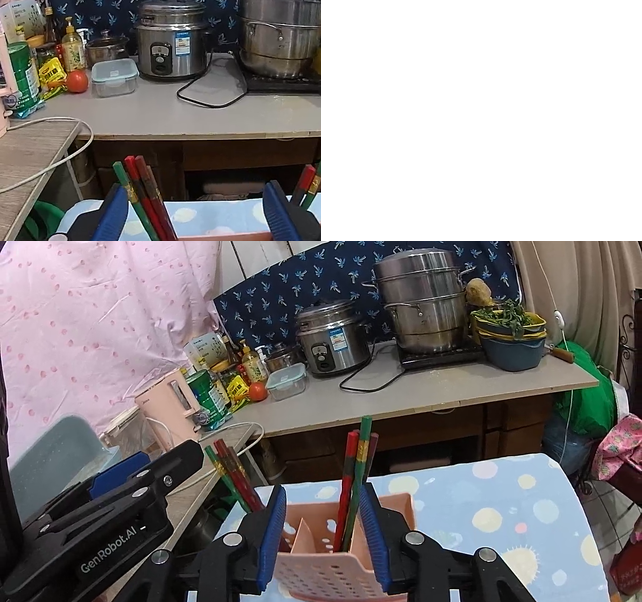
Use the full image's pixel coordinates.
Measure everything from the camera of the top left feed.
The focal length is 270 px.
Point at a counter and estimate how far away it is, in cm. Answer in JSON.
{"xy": [237, 111], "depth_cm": 71.9}
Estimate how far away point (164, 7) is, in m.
0.803
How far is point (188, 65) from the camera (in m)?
0.887
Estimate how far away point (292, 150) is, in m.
0.790
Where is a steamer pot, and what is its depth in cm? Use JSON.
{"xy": [277, 24], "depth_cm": 72.5}
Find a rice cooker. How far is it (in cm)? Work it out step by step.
Location: (172, 41)
Opposite edges: (137, 42), (207, 37)
Size in pixels = sqrt((207 - 137)^2 + (42 - 37)^2) = 70 px
True size ≈ 23.5 cm
Depth = focal length * true size / size in pixels = 270 * 23.5 / 70 = 90.6 cm
